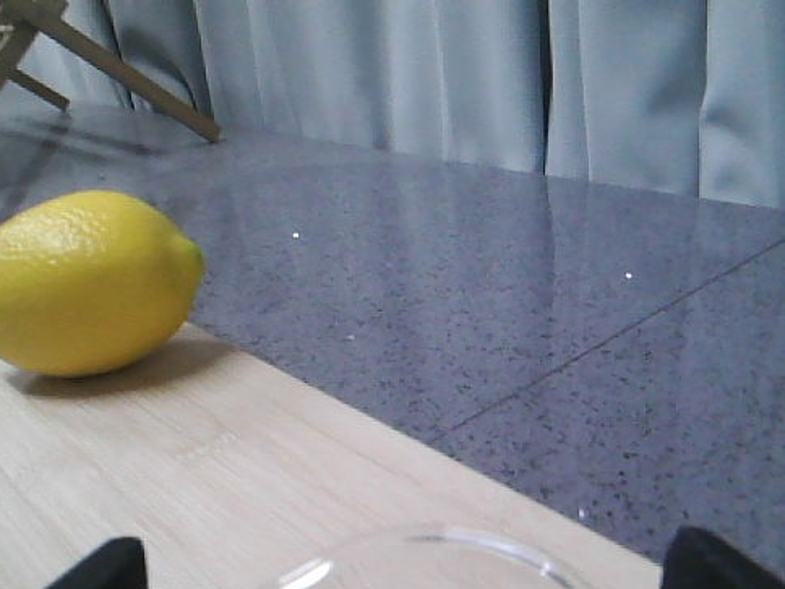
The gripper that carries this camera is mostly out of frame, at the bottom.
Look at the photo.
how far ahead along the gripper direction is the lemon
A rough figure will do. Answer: 17cm
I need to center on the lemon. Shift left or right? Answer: left
